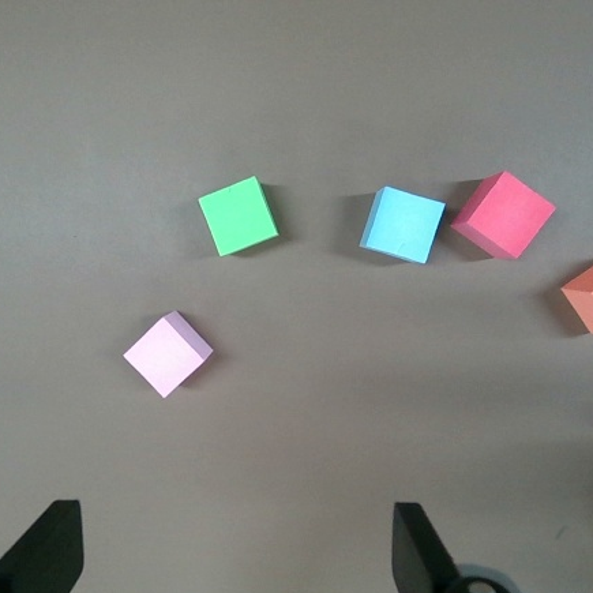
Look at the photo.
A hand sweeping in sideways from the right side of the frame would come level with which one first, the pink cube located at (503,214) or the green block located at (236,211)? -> The pink cube
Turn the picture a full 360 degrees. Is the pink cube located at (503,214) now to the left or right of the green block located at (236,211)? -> Right
